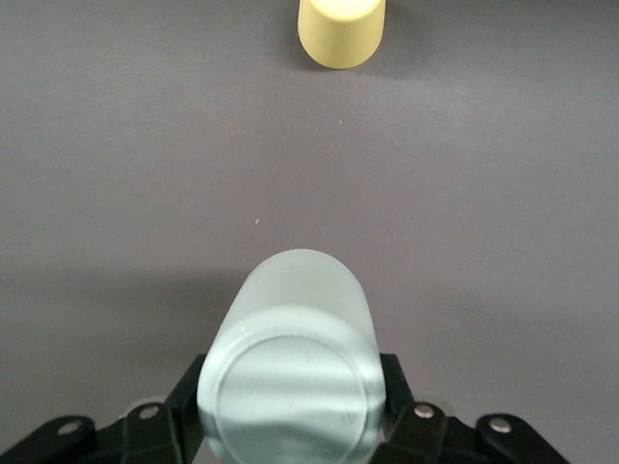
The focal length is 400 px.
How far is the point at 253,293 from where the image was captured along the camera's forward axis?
15.7cm

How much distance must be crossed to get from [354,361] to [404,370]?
1.009 feet

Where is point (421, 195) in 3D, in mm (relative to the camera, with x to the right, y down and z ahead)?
(105, -34, 374)

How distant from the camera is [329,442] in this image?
0.12 metres

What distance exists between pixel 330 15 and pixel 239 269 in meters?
0.23

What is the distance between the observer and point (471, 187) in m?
0.37

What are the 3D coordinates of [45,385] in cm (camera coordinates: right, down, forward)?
(-27.4, 15.9, 40.9)

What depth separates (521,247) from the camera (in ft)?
1.24

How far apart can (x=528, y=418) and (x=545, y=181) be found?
0.24m

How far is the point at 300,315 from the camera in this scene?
120mm

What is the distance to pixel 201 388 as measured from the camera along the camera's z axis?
121 mm

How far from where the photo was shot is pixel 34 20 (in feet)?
1.20

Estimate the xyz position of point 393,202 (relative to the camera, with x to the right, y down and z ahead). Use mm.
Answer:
(79, -28, 375)

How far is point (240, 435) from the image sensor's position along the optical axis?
4.70 inches

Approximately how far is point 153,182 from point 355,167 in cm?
19.2

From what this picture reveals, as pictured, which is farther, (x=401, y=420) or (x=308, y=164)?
(x=308, y=164)

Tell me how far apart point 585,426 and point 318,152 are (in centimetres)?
38.9

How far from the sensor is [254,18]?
359 millimetres

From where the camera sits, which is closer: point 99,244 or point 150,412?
point 150,412

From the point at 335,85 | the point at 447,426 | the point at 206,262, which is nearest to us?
the point at 447,426

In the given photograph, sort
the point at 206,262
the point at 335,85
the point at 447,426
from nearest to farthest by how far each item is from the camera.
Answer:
1. the point at 447,426
2. the point at 335,85
3. the point at 206,262

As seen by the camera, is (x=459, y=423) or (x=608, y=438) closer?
(x=459, y=423)

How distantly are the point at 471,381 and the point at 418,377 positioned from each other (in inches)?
2.14
